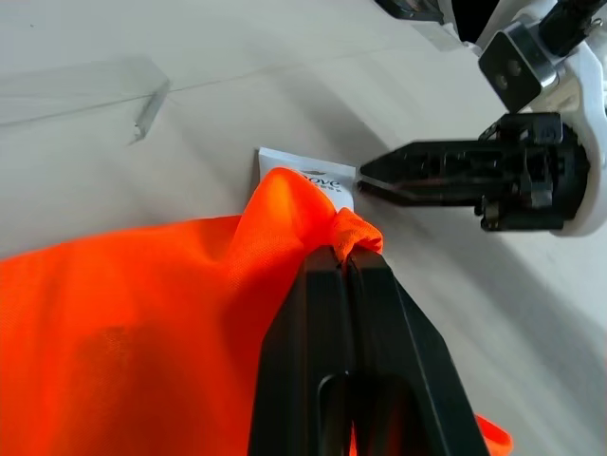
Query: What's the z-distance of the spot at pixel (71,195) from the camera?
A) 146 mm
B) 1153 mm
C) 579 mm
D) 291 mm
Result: A
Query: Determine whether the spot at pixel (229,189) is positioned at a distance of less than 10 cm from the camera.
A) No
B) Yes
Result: A
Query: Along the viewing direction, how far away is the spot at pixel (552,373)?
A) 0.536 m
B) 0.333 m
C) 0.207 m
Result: C
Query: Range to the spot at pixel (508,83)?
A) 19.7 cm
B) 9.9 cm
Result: A
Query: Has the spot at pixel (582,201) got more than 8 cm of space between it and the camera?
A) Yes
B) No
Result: A
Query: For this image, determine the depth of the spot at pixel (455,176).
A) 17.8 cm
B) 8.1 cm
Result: A
